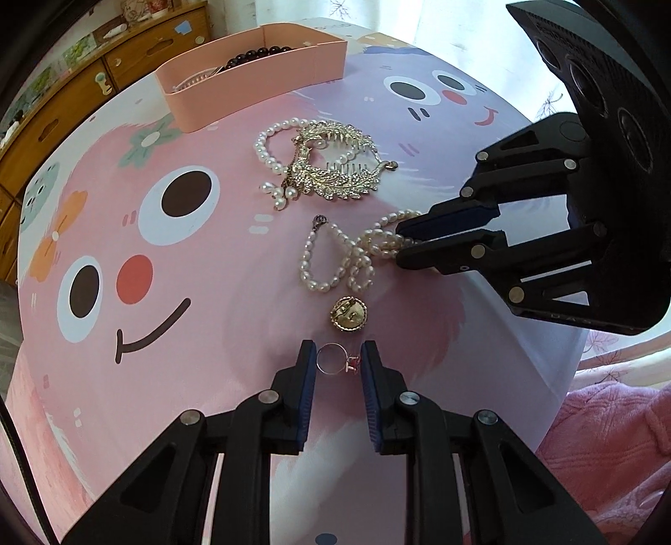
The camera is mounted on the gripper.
Compute the depth of the surface at (133, 271) in camera coordinates. Answer: About 134 mm.
How far is the table near (126, 234) from where the picture was taken? Answer: I'd say 141 mm.
Tell me the distance from the camera to the surface at (304, 271). Answer: It's about 142 mm away.
Of the surface at (221, 354) and the surface at (162, 194), is the latter farther from the camera? True or false? Answer: true
What distance is the surface at (395, 261) from the camera at? Answer: Estimated at 144 mm.
